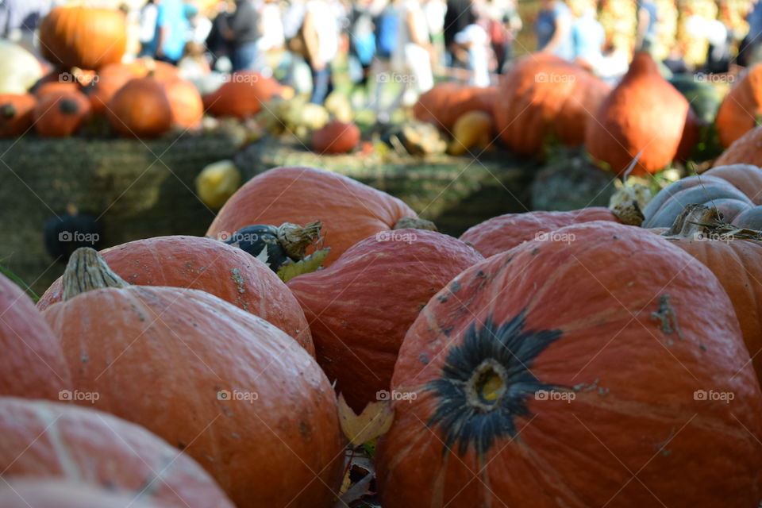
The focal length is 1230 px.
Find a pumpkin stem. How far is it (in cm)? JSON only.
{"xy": [88, 273], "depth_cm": 119.6}
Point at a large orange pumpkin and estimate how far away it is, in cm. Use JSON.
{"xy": [204, 276], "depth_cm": 134.9}
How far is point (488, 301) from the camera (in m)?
1.198
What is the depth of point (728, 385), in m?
1.106
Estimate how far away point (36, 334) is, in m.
1.018
